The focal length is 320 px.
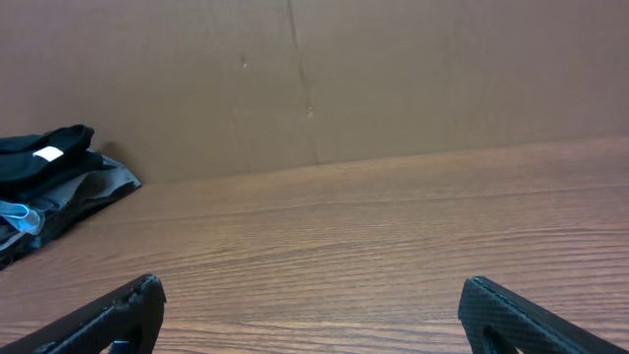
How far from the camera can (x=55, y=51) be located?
0.61m

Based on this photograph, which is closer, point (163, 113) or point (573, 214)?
point (573, 214)

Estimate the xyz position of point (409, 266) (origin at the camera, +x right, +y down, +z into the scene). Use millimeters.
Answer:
(108, 101, 352)

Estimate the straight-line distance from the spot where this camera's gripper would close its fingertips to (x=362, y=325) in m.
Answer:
0.23

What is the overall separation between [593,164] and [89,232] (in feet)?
2.72

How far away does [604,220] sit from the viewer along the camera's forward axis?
362mm

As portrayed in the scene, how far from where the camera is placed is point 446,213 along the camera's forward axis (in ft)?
1.40

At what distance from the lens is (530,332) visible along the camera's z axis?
66mm

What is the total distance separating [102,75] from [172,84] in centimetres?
14.4

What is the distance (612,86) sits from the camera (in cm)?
51.9

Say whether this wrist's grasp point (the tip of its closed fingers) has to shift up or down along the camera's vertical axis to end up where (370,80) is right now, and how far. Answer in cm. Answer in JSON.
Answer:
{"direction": "up", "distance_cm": 20.4}

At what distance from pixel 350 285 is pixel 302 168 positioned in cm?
34.3

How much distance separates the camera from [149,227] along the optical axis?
1.778 feet

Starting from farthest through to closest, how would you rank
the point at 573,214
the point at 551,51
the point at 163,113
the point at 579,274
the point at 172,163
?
the point at 172,163
the point at 163,113
the point at 551,51
the point at 573,214
the point at 579,274

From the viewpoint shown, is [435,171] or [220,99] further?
[220,99]

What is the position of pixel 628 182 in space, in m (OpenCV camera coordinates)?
(0.420, 0.009, 0.419)

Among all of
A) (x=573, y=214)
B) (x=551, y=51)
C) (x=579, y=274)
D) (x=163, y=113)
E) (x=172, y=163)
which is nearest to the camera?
(x=579, y=274)

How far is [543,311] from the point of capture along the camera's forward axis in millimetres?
69

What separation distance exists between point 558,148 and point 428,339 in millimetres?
451

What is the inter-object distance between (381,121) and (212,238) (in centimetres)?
36.0

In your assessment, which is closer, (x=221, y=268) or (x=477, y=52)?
(x=221, y=268)

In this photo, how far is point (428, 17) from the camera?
510 mm

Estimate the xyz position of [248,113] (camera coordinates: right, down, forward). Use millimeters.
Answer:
(-123, -120, 619)

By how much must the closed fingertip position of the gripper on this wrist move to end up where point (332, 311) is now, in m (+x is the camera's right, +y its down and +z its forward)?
(0.021, 0.100, 0.222)

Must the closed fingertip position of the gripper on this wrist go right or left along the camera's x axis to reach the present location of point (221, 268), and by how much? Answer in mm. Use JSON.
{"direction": "left", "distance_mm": 116}

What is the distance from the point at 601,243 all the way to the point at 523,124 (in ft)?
0.95

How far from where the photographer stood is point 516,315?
70 millimetres
